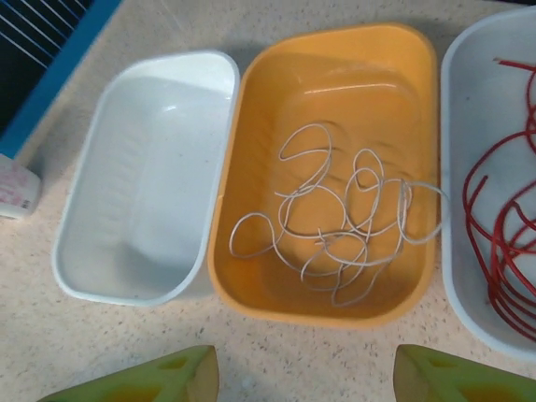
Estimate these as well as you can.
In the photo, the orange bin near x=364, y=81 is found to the right of the gripper.
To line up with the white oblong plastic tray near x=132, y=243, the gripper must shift left.
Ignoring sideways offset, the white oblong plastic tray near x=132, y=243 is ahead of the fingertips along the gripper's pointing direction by 27 centimetres.
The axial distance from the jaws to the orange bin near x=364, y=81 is 31 centimetres.
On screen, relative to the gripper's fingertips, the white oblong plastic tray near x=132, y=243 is higher.
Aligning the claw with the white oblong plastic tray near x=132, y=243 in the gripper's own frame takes 18 centimetres to the left and 11 centimetres down.
